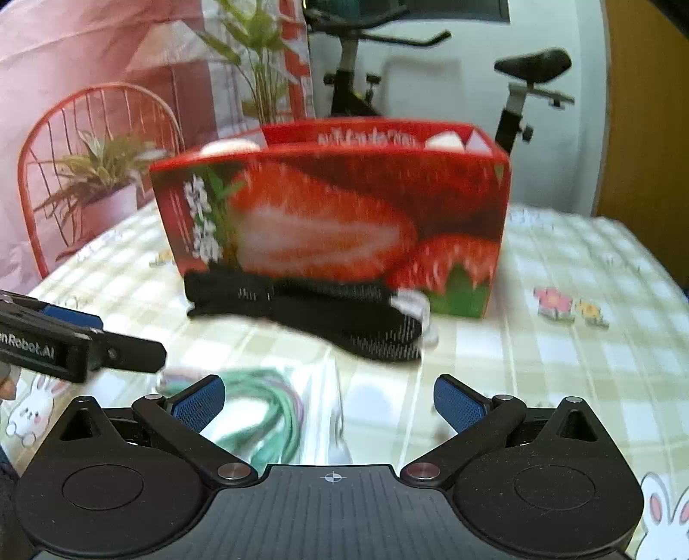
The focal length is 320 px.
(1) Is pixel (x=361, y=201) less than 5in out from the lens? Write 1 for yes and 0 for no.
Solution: 0
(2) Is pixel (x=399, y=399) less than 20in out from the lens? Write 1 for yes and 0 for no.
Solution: 1
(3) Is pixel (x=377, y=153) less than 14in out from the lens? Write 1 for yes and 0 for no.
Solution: 1
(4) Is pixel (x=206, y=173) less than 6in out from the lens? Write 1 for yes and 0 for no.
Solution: 0
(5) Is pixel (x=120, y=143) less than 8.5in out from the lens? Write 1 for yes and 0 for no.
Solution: 0
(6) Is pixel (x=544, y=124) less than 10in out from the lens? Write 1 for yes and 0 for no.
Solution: 0
